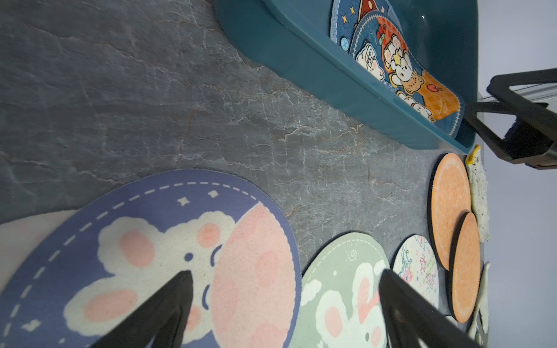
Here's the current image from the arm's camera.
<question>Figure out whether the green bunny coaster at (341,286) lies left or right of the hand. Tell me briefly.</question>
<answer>Looks like right.</answer>
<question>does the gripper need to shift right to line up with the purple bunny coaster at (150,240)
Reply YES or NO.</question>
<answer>NO.</answer>
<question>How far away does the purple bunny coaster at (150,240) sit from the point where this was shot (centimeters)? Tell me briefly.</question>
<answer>Close to 11.9 centimeters.</answer>
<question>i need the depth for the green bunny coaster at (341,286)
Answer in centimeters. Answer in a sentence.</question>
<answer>The green bunny coaster at (341,286) sits about 21.2 centimeters away.</answer>
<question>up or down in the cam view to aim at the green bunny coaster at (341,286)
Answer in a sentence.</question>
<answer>Go down.</answer>
